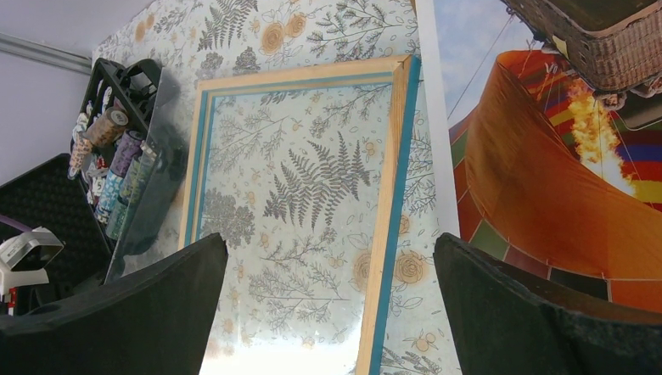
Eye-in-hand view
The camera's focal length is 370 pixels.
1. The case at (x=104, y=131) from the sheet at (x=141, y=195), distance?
around 12.9cm
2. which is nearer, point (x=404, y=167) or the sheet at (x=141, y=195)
point (x=404, y=167)
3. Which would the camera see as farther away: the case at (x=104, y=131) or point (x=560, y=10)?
the case at (x=104, y=131)
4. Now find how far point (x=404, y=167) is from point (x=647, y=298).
around 19.1cm
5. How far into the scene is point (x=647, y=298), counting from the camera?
around 22.6cm
